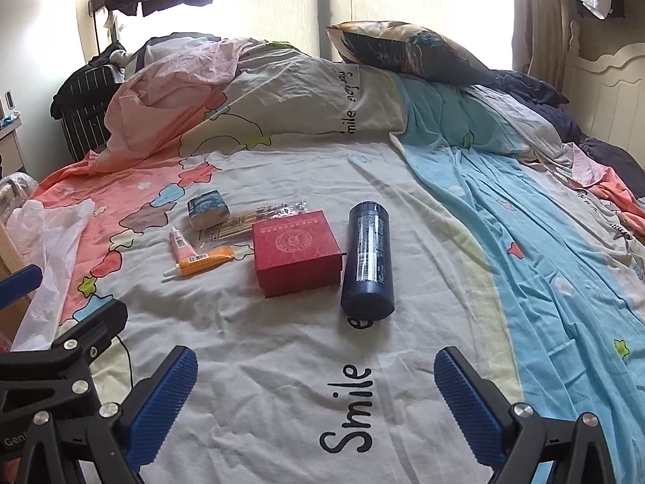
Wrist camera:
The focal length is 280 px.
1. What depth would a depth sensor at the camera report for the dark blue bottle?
~207 mm.
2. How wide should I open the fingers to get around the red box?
~68 mm.
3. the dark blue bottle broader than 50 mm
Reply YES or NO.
NO.
